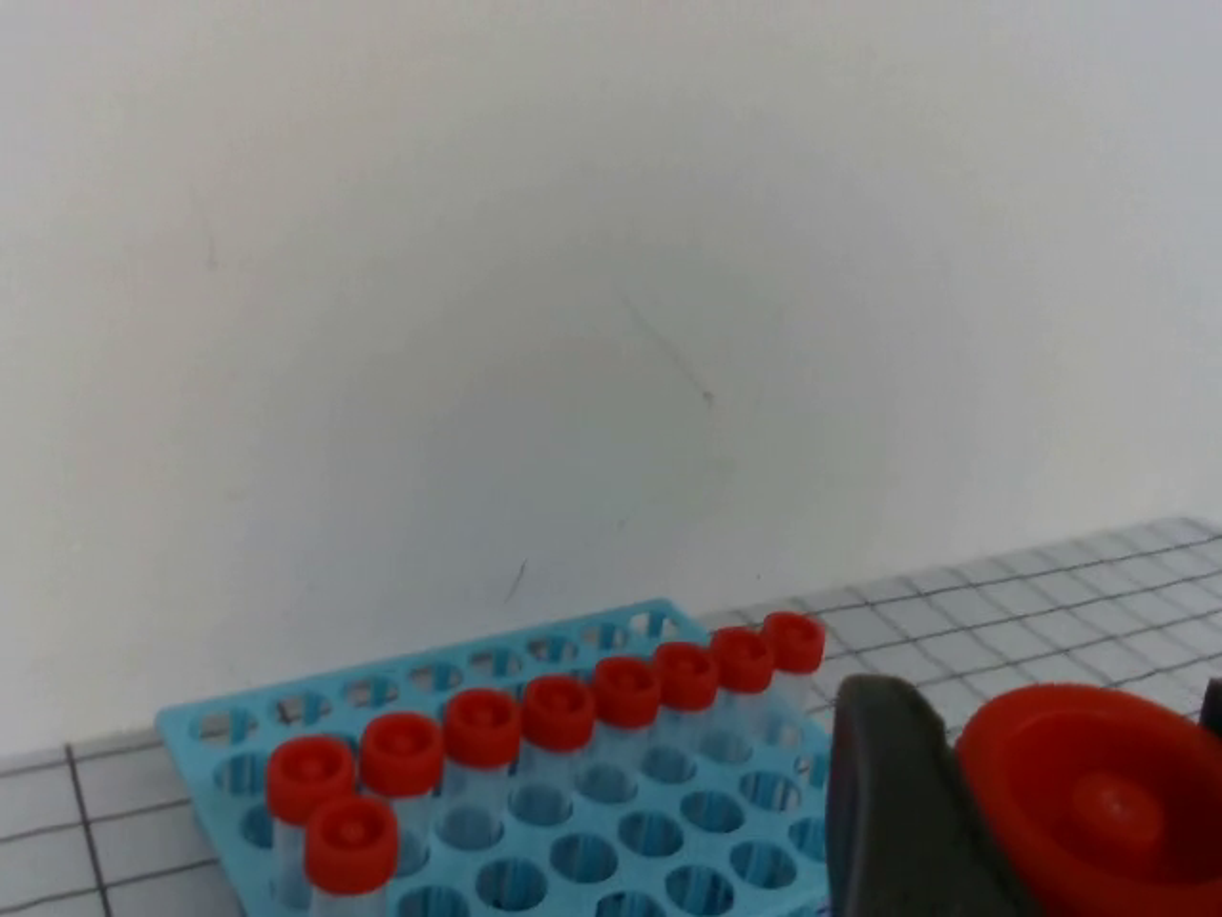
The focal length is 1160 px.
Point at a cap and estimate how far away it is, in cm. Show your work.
Pixel: (312, 768)
Endpoints: (266, 781), (354, 781)
Span in the image = 354 - 266 = 88 px
Real span ~ 2.8 cm
Distance from the camera = focal length * real span / span in the image = 1160 * 2.8 / 88 = 36.9 cm
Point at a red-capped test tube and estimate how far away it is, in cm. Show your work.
Pixel: (401, 744)
Endpoints: (401, 713), (401, 875)
Span in the image = 875 - 713 = 162 px
Real span ~ 5.5 cm
Distance from the camera = focal length * real span / span in the image = 1160 * 5.5 / 162 = 39.4 cm
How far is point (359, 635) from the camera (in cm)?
59.7
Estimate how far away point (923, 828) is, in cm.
8.4
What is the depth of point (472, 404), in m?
0.563
